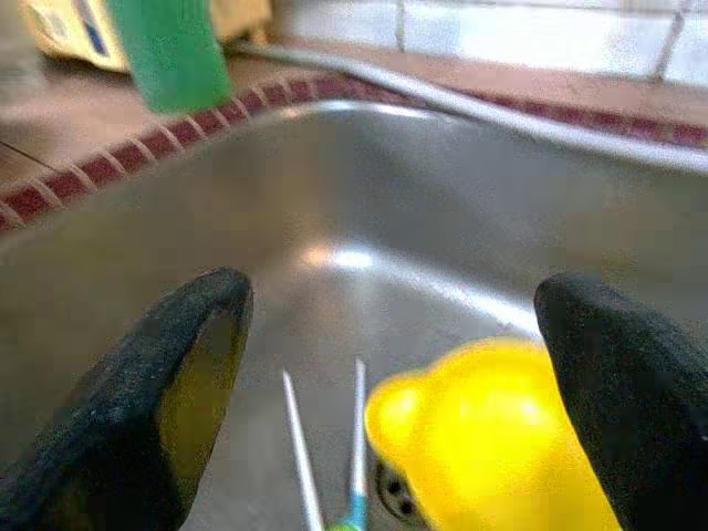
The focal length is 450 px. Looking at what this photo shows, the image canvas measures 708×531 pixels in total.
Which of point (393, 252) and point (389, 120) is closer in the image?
point (389, 120)

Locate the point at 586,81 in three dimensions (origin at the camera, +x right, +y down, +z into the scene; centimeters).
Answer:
(14.9, -11.3, 28.0)

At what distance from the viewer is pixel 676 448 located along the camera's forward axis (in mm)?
59

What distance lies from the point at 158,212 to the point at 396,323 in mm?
183

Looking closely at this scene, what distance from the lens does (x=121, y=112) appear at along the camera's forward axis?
29.8 centimetres

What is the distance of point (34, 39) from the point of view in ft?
1.117

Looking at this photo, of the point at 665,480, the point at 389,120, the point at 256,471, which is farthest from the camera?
the point at 389,120

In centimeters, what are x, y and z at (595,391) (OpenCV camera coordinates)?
(4.2, 2.3, 7.7)

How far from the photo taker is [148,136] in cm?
26.7

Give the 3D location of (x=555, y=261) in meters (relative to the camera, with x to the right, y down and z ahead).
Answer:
(0.129, 0.001, 0.282)

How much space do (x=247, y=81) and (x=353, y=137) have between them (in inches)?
3.55

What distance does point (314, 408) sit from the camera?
291 mm

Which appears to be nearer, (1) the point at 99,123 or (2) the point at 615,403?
(2) the point at 615,403

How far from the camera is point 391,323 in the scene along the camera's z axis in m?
0.339

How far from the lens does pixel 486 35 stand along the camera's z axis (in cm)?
31.7

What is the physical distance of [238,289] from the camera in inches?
3.50

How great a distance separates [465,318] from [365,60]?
0.701 feet

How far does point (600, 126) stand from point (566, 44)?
0.091 meters

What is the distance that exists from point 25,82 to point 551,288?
406mm

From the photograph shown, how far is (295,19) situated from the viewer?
0.405m

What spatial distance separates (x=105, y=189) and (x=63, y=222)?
27 millimetres

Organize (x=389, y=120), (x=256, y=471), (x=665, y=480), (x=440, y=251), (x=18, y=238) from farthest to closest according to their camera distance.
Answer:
(x=440, y=251)
(x=389, y=120)
(x=256, y=471)
(x=18, y=238)
(x=665, y=480)
